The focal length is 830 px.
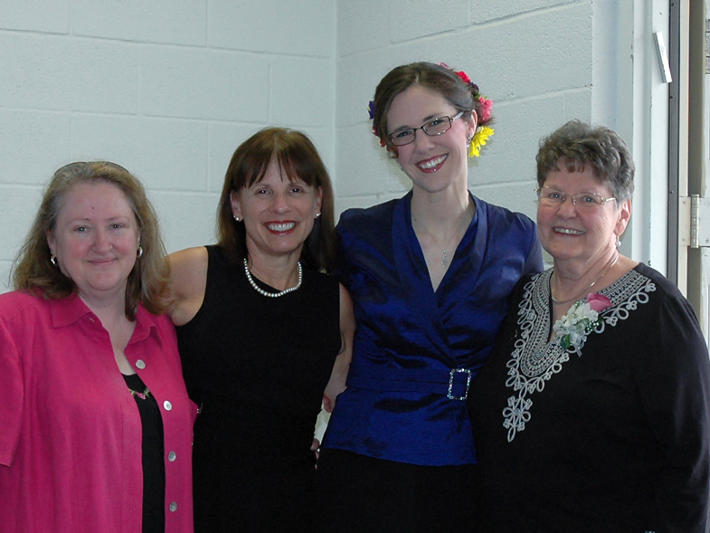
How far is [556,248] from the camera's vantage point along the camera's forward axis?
73.6 inches

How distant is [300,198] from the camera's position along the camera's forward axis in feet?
6.88

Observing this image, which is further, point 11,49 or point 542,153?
point 11,49

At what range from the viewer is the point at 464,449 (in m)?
1.99

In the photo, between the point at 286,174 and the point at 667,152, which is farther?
the point at 667,152

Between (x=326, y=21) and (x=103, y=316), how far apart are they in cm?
212

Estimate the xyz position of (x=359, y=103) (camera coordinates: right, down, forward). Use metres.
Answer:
(0.02, -0.68, 3.50)

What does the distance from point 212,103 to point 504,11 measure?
1190 mm

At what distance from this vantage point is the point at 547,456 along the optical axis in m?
1.80

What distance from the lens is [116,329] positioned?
6.07 feet

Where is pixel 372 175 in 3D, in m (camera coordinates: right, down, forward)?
(0.07, -0.38, 3.47)

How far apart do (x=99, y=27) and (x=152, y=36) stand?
202mm

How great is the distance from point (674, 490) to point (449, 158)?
90 cm

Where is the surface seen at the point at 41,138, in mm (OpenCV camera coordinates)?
(-1133, -464, 2978)

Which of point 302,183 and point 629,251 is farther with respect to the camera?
point 629,251

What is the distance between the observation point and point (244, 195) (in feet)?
6.90

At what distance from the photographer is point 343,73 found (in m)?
3.57

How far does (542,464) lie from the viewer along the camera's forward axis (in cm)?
181

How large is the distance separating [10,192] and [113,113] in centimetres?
48

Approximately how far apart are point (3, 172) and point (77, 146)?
0.92 ft

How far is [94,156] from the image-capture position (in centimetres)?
310

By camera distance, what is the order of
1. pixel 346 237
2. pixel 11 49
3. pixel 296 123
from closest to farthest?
pixel 346 237, pixel 11 49, pixel 296 123

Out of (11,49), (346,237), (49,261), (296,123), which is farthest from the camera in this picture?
(296,123)
